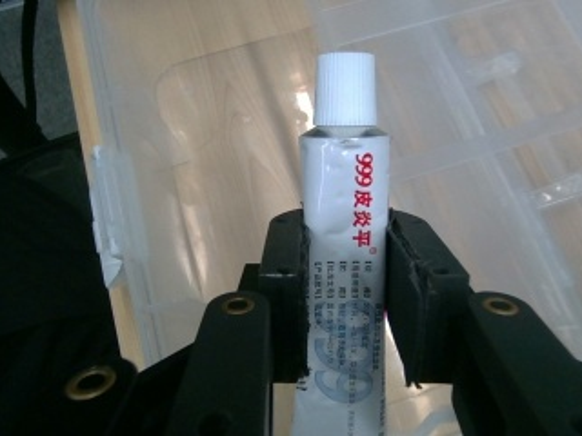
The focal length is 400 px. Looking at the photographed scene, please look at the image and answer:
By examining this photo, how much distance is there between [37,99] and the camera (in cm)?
104.4

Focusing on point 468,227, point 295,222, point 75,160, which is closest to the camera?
point 295,222

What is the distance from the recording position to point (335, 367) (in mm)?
92

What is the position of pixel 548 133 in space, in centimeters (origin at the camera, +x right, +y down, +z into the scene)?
(20.5, -6.7, 30.3)

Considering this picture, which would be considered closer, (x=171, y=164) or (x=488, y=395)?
(x=488, y=395)

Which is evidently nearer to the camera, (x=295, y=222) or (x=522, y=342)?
(x=522, y=342)

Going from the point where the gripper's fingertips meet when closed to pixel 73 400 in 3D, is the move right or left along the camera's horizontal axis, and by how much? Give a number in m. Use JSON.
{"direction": "left", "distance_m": 0.045}

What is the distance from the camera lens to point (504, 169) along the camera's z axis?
297 millimetres

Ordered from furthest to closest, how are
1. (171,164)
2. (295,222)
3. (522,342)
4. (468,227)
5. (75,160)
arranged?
(75,160), (171,164), (468,227), (295,222), (522,342)

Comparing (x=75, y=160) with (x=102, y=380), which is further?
(x=75, y=160)

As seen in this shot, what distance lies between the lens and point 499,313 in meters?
0.068

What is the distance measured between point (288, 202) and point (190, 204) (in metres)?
0.074

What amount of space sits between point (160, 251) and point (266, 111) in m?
0.136

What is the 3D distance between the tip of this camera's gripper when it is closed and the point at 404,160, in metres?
0.211

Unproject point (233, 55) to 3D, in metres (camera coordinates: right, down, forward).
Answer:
(-0.048, -0.139, 0.338)

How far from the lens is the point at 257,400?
0.052 metres

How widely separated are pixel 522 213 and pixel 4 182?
409 millimetres

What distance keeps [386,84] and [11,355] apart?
13.41 inches

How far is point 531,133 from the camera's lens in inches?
11.97

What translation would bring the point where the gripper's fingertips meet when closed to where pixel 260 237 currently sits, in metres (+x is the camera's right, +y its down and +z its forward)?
(-0.036, 0.008, 0.180)

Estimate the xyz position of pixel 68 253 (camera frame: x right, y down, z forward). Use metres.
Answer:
(-0.173, 0.028, 0.316)

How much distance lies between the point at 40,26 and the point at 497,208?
1.275 m

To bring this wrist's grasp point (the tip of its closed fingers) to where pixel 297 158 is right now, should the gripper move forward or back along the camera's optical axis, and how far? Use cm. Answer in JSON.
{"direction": "forward", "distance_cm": 19.6}

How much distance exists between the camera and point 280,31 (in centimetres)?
34.3

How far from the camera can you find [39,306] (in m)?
0.292

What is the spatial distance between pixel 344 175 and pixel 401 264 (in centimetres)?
2.3

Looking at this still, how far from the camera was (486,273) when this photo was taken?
0.276m
